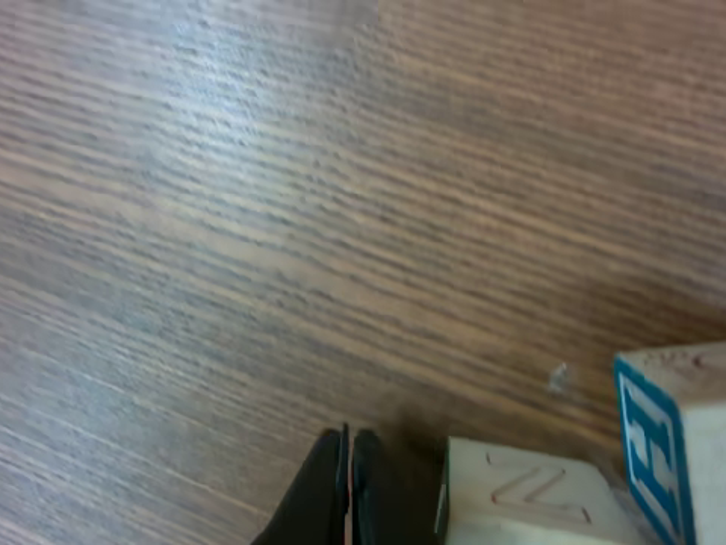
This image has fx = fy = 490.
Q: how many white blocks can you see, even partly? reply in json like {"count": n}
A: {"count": 2}
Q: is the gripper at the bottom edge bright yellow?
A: no, it's black
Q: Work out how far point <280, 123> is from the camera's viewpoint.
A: about 109 mm
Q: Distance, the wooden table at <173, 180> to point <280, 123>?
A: about 30 mm
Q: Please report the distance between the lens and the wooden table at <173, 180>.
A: about 115 mm
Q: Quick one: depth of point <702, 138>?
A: about 95 mm
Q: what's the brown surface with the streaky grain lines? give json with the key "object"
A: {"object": "wooden table"}
